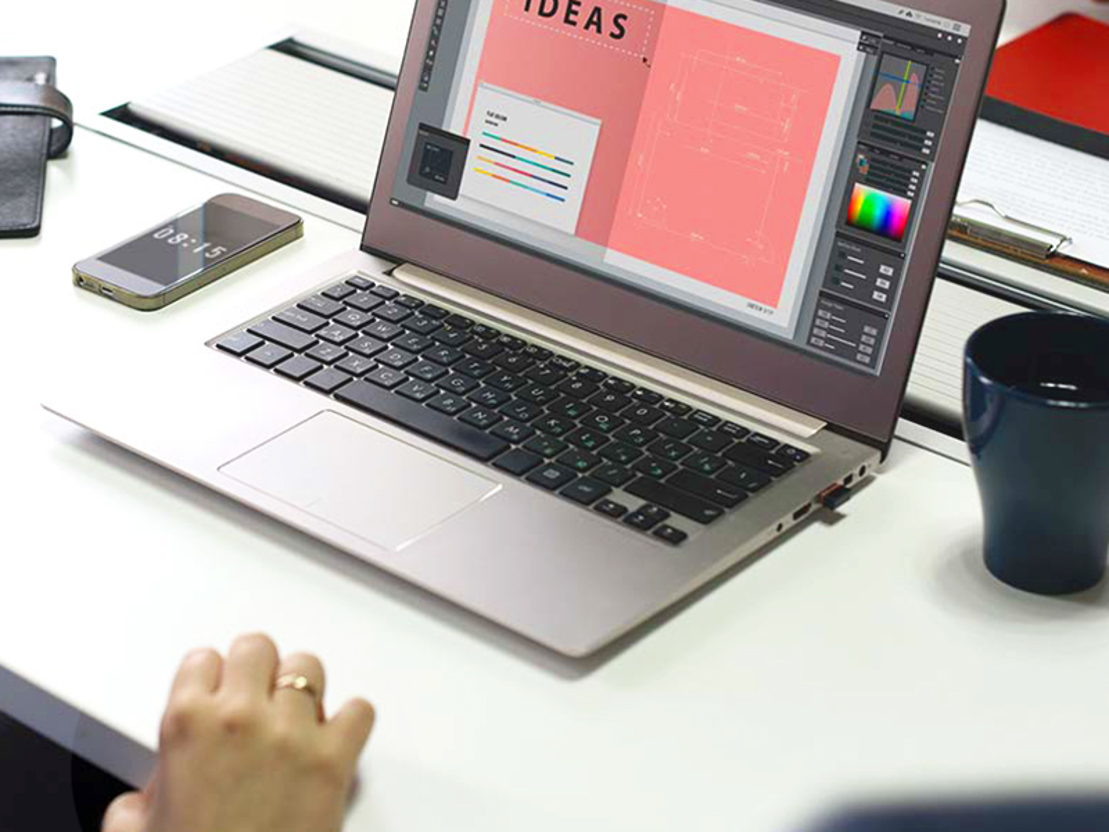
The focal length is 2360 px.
Question: Along the viewing direction, how far away is the laptop hinge located at [609, 355]? Tell me briefly.
Answer: It's roughly 1169mm from the lens.

Question: Give me a length estimate for the smartphone located at [187, 253]. Tell me briefly.
Answer: About 124mm, I think.

Question: Whats the length of the trackpad located at [361, 479]
Tell me briefly.
Answer: It's 116mm long.

Question: How long is the laptop keyboard located at [519, 405] in reality? Tell me briefly.
Answer: About 269mm, I think.

